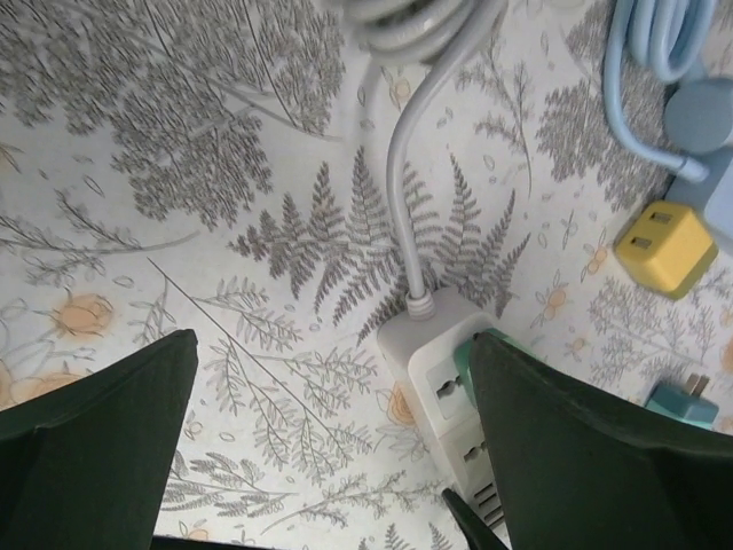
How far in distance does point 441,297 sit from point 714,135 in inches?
6.42

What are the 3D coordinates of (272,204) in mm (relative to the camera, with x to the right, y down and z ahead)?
(-40, -30, 206)

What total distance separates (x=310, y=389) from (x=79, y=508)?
16.5 centimetres

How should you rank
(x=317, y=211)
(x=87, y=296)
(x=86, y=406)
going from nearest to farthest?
(x=86, y=406), (x=87, y=296), (x=317, y=211)

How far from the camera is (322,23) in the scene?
0.19m

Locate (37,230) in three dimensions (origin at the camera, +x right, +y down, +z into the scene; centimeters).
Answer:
(-12.1, -1.6, 17.3)

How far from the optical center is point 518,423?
11.3 cm

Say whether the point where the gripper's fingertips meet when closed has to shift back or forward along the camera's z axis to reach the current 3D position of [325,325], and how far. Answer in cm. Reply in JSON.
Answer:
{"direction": "forward", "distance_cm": 8.7}

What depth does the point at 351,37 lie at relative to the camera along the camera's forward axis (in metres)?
0.20

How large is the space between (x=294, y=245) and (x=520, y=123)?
4.94 inches

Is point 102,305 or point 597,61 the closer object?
point 102,305

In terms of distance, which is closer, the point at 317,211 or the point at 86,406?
the point at 86,406

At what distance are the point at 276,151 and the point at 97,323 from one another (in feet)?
0.33

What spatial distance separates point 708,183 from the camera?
27.9 centimetres

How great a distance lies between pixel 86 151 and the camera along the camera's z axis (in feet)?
0.56

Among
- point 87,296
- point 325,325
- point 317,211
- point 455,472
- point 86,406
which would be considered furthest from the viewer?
point 455,472

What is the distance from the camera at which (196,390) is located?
219 mm

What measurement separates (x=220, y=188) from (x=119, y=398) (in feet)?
0.38

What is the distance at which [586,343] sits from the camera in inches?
12.52

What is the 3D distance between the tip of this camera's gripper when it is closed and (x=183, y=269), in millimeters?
86

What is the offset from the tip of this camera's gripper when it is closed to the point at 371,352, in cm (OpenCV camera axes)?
(1.2, 1.9, 10.4)

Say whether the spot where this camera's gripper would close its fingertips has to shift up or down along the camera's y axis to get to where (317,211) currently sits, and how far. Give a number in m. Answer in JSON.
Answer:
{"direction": "up", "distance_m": 0.048}

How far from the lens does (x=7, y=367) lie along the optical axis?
0.602ft

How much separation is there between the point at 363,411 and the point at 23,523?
0.20 m

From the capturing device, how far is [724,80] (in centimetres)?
25.4

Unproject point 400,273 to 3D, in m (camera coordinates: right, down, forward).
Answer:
(0.016, -0.001, 0.243)

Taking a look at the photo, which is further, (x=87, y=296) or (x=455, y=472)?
(x=455, y=472)
